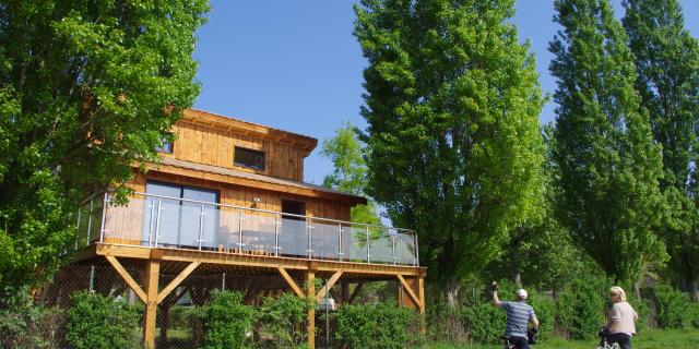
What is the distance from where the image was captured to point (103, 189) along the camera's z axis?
13.9m

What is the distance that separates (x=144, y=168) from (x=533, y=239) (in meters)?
27.1

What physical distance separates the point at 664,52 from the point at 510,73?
15170 mm

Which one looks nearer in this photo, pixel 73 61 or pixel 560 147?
pixel 73 61

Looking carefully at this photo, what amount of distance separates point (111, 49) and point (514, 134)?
1198 centimetres

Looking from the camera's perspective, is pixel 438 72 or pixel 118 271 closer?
pixel 118 271

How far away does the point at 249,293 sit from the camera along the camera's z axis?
778 inches

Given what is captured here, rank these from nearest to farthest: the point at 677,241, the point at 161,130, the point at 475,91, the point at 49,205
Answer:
1. the point at 49,205
2. the point at 161,130
3. the point at 475,91
4. the point at 677,241

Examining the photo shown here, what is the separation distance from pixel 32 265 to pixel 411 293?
1070cm

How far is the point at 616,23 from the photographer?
2731 centimetres

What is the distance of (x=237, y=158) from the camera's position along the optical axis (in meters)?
20.9

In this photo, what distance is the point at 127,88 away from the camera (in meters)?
11.4

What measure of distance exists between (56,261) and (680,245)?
2866cm

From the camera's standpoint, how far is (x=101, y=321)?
11.4m

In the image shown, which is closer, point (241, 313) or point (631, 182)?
point (241, 313)

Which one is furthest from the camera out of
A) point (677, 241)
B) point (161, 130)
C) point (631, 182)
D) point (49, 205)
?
point (677, 241)

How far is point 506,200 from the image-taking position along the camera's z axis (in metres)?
19.0

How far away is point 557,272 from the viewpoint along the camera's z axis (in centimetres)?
4072

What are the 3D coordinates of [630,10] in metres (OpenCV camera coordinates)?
(14.83, -8.67, 31.17)

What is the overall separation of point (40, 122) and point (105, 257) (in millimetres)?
3306

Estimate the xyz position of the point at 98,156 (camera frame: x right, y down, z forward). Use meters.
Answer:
(-5.19, -0.37, 12.25)

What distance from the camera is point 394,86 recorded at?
2112 cm

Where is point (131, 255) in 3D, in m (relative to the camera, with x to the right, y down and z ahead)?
(-4.69, 1.75, 12.73)
